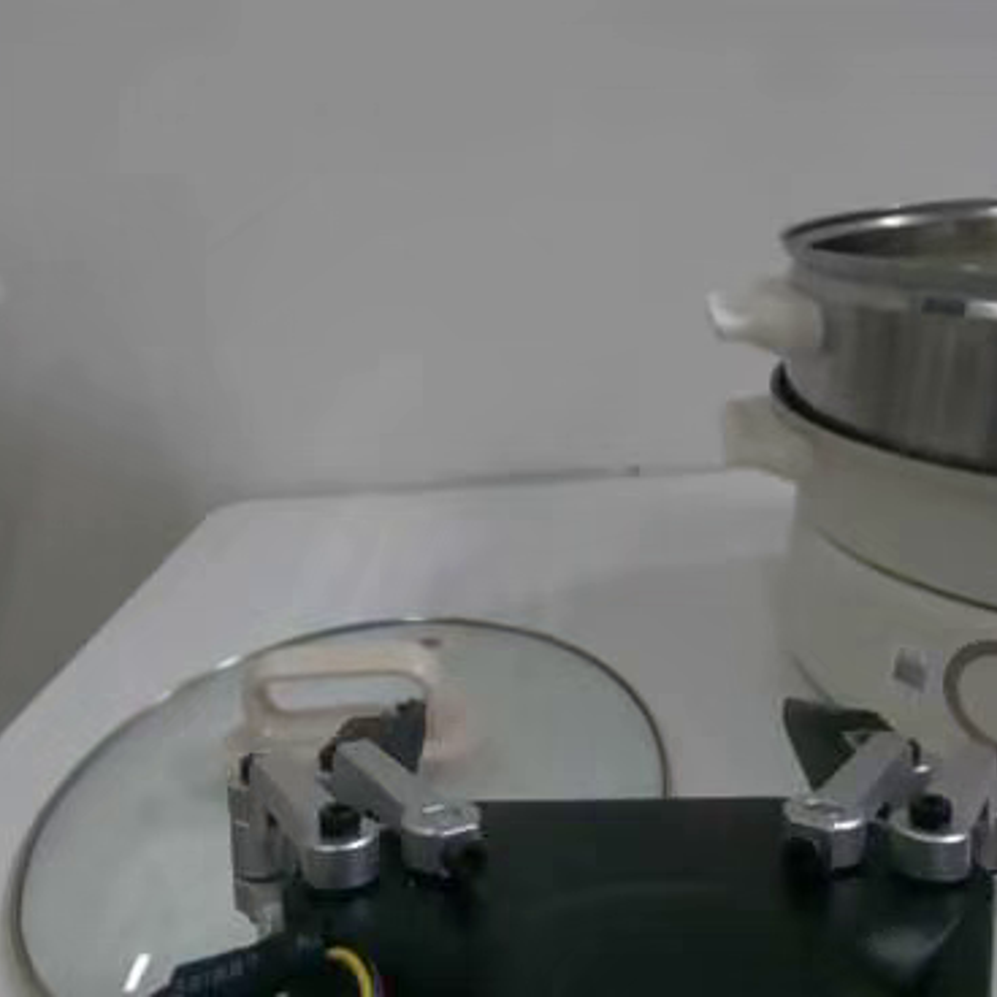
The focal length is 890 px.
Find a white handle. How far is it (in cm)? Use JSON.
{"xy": [765, 315], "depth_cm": 38.6}
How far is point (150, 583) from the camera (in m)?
0.624
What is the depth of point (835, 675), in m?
0.420
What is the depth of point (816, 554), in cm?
42.1
